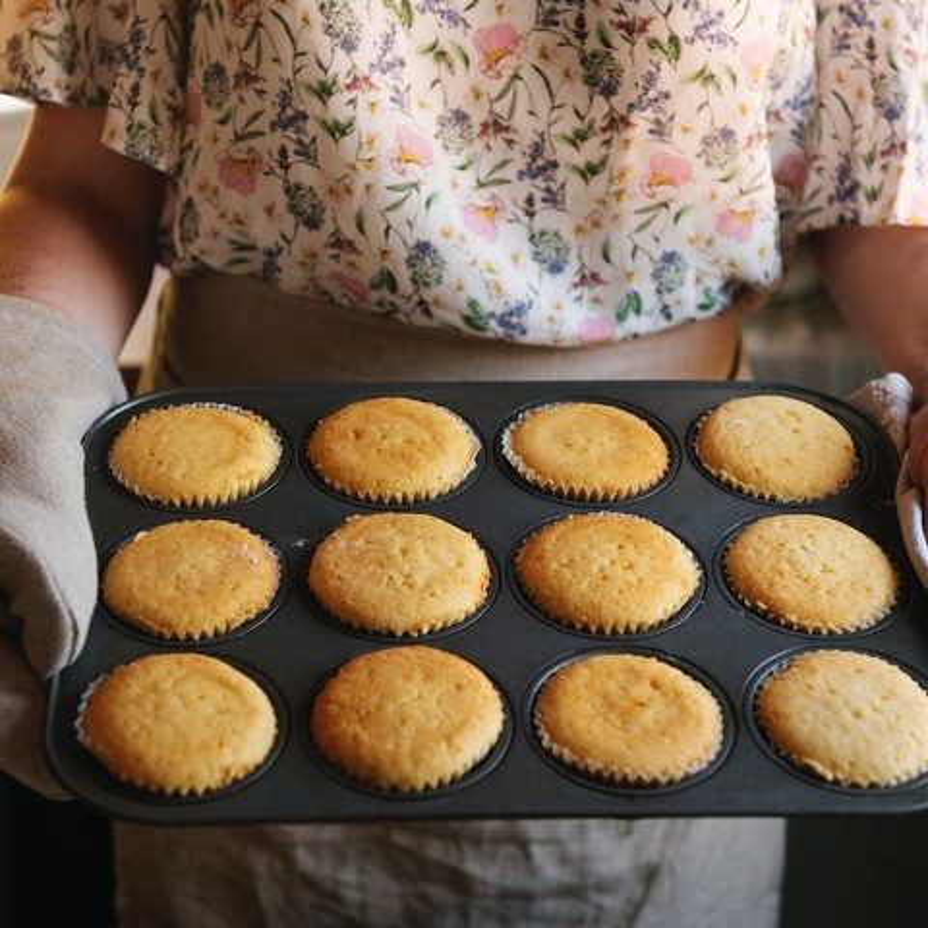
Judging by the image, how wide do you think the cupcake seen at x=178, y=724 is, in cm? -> 6.9 cm
